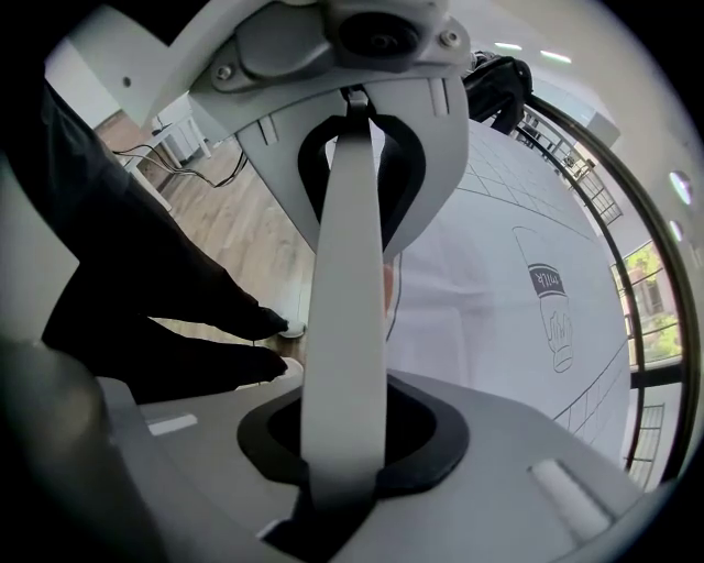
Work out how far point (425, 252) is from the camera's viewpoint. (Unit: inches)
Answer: About 5.5 in.
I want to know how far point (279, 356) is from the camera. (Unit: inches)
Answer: About 28.6 in.
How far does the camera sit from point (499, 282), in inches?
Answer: About 5.2 in.
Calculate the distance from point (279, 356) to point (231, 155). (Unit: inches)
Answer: About 95.0 in.
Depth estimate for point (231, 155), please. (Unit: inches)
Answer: About 58.2 in.
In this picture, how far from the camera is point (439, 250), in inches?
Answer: About 5.6 in.
